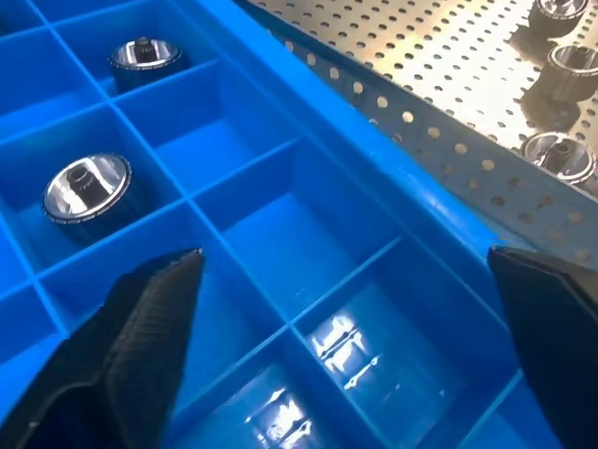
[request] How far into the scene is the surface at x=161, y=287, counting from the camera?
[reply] 7.5 centimeters.
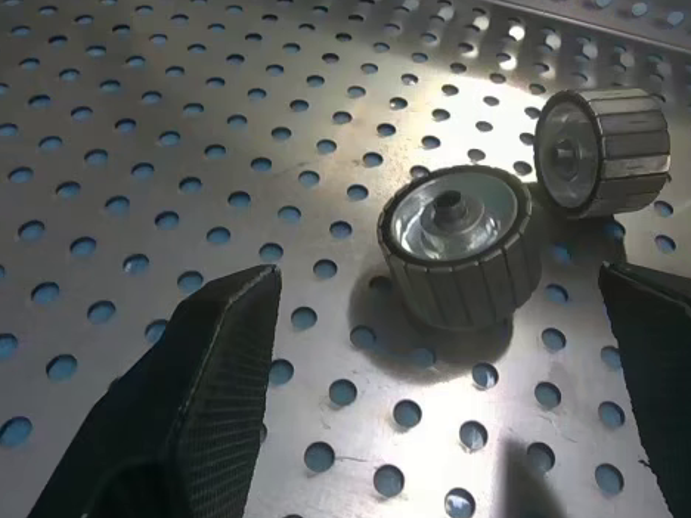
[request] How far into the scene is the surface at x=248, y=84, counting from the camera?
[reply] 20.2 centimeters.
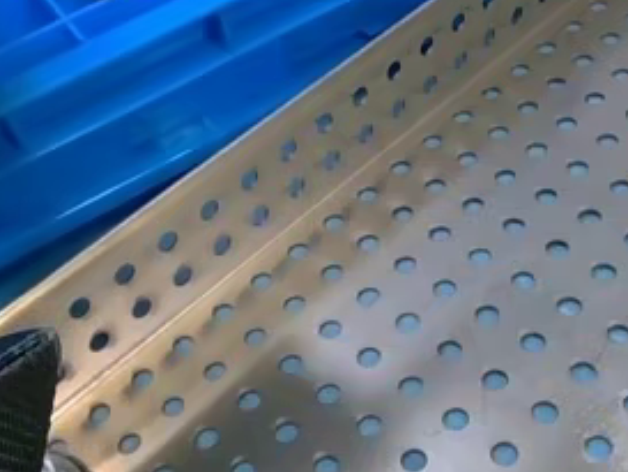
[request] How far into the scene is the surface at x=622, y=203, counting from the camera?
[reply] 24.9 centimeters.
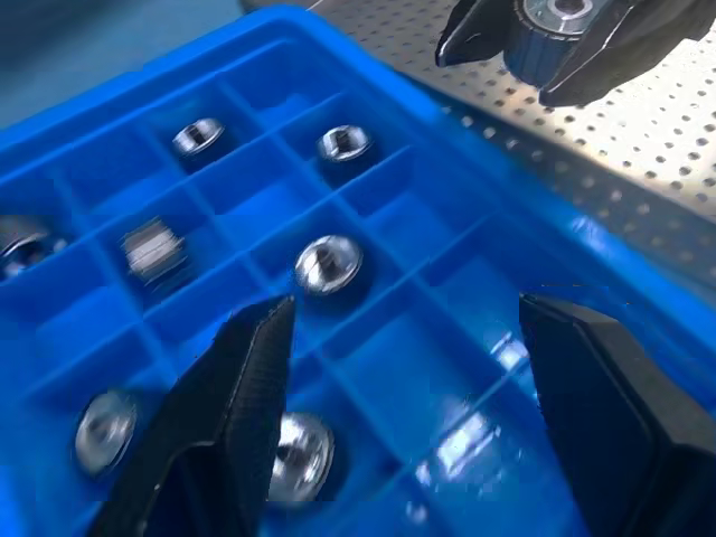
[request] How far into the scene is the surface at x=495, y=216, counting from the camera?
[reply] 19.1 centimeters.
